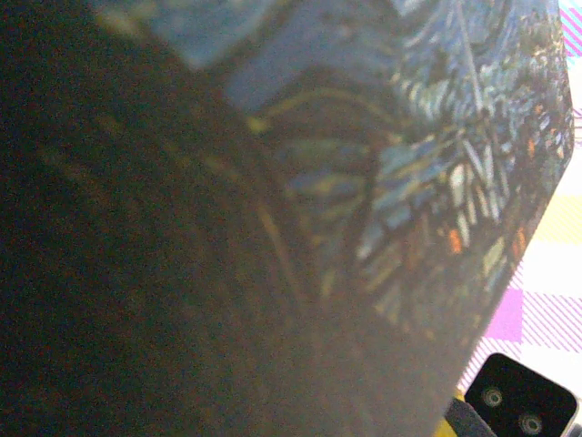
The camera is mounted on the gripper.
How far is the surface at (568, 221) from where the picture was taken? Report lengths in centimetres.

61.1 centimetres

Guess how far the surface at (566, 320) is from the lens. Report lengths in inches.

22.6 inches

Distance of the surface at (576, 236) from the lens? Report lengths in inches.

23.7 inches

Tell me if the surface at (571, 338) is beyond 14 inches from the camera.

yes

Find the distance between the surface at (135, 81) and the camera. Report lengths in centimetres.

3.1 centimetres

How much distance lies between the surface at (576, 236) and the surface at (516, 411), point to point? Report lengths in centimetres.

59.4 centimetres

